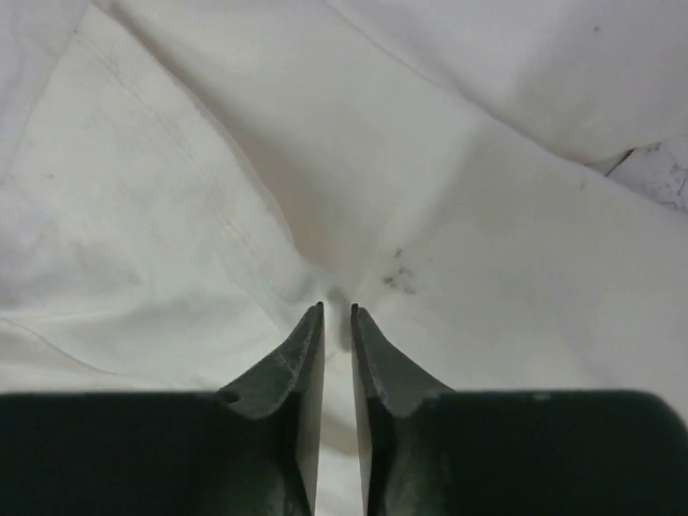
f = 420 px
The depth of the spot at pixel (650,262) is 6.9 inches.
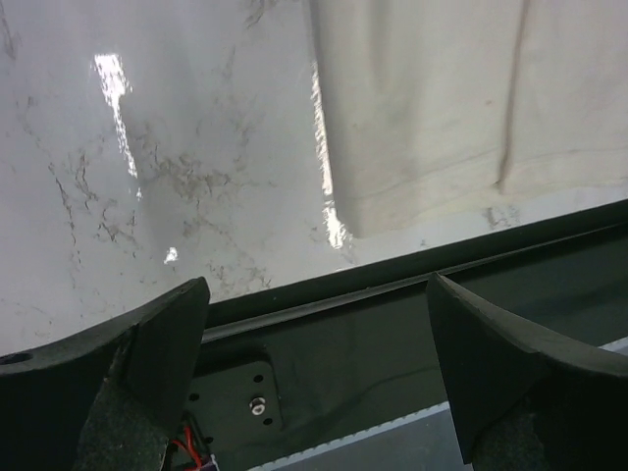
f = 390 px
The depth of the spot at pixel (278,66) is 7.2 inches.
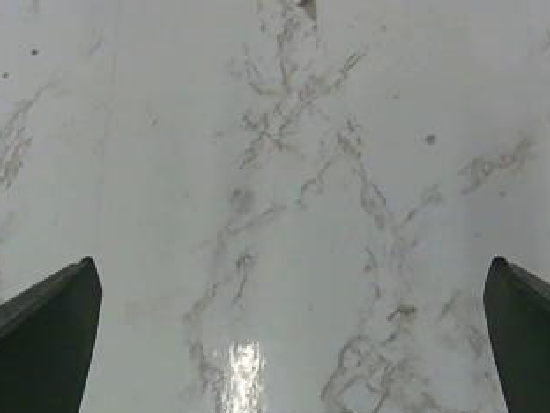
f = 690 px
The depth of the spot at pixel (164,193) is 14.1 inches.
